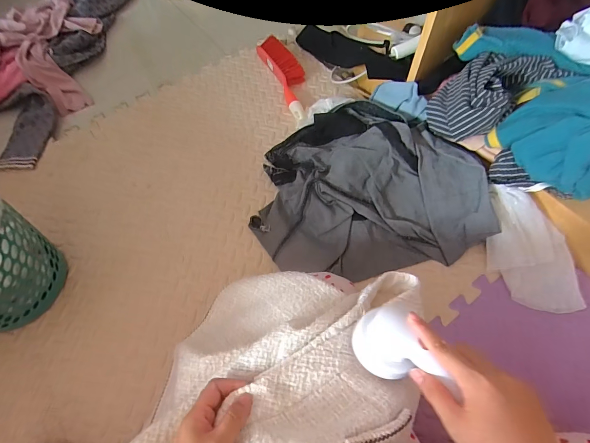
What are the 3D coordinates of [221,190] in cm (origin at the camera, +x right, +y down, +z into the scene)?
(-16.5, -6.9, 74.0)

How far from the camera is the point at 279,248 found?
65.6 cm

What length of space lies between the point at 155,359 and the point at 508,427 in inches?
20.77

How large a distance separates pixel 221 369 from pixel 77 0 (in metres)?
1.300

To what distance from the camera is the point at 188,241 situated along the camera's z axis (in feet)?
2.227

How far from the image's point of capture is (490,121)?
596mm

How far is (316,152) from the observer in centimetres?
75.1

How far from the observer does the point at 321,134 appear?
31.17 inches

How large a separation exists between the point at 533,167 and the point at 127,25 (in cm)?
126.4

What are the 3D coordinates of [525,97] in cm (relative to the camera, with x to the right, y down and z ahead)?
(42.3, -22.8, 60.8)

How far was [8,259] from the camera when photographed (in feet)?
1.642

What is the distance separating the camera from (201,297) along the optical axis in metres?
0.629

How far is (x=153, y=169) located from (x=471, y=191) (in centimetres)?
68.7

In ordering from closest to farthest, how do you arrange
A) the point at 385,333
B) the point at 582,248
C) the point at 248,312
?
the point at 385,333 < the point at 248,312 < the point at 582,248

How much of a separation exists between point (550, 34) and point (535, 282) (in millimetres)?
457

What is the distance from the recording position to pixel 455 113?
622 millimetres

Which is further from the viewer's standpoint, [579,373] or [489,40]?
[489,40]

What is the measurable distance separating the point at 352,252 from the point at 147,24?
106.2 centimetres

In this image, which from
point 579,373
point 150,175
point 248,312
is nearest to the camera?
point 248,312

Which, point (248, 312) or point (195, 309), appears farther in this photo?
point (195, 309)

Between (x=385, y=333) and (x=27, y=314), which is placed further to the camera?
(x=27, y=314)

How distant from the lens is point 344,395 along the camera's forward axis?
36.2 centimetres

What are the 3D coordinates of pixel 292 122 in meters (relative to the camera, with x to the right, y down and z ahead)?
(-0.006, -0.251, 0.843)
